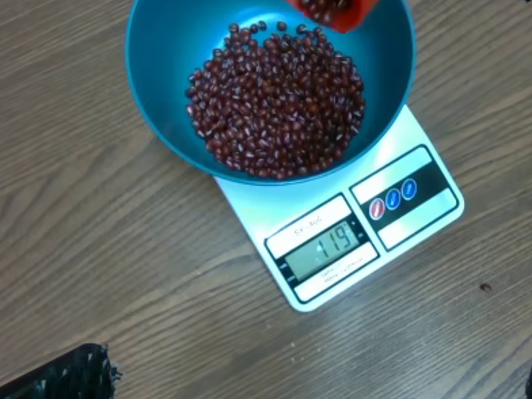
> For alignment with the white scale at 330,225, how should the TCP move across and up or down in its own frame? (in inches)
Right by 0.1 in; down by 3.0 in
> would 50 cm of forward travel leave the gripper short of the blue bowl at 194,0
No
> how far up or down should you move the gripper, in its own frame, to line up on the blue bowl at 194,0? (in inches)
Up by 2.8 in
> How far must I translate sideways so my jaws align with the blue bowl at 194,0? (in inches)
Left by 3.5 in
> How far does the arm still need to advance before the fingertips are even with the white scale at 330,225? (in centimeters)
~21.5 cm
